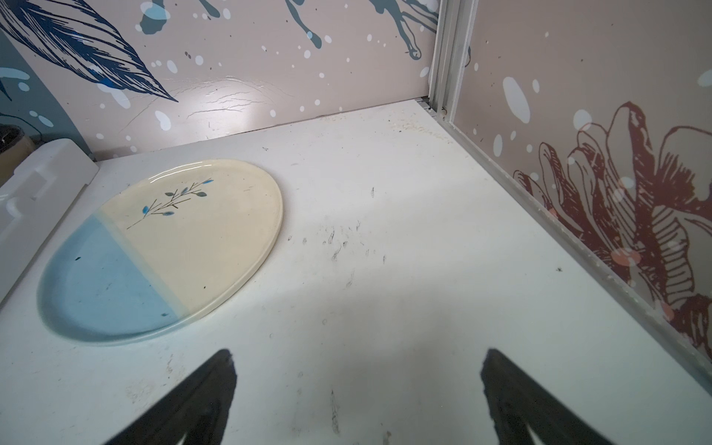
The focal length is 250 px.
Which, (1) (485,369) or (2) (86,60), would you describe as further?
(2) (86,60)

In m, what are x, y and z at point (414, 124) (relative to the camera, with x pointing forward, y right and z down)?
(0.378, 0.086, -0.135)

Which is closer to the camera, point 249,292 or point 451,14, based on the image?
point 249,292

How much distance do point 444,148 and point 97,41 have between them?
475mm

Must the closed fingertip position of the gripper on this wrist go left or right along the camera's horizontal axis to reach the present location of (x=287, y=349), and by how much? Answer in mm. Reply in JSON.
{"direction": "left", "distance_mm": 51}

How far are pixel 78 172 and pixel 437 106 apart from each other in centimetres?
53.4

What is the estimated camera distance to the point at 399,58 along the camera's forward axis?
0.442 metres

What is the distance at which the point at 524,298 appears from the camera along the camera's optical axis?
7.68 inches

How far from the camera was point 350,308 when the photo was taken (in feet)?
0.645

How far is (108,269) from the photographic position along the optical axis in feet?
0.732

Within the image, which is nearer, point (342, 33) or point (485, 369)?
point (485, 369)

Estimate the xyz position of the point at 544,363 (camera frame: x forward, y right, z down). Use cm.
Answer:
(16.5, 12.4, 8.9)

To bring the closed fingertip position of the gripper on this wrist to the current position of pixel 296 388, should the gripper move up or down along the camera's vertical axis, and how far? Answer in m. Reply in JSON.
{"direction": "down", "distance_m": 0.052}

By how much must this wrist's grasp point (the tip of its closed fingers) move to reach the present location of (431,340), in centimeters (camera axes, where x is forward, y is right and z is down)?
(8.3, 5.2, 3.0)

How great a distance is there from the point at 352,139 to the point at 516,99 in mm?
220

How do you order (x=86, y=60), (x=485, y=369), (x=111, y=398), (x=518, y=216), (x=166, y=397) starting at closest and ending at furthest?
1. (x=166, y=397)
2. (x=485, y=369)
3. (x=111, y=398)
4. (x=518, y=216)
5. (x=86, y=60)

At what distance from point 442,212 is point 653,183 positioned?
0.171 m

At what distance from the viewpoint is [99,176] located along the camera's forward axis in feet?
1.091

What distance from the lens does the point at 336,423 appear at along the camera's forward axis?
15.0cm

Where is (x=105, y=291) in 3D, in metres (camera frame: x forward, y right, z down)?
(0.208, -0.211, 0.056)

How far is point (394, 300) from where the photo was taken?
19.9 cm

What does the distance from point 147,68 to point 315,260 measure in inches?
14.81

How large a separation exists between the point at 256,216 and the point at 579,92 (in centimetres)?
34.7

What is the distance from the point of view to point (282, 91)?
0.423 m

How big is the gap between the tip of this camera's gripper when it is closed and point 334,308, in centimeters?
10.5

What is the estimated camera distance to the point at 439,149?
332 millimetres

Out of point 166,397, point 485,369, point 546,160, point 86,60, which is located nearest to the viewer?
point 166,397
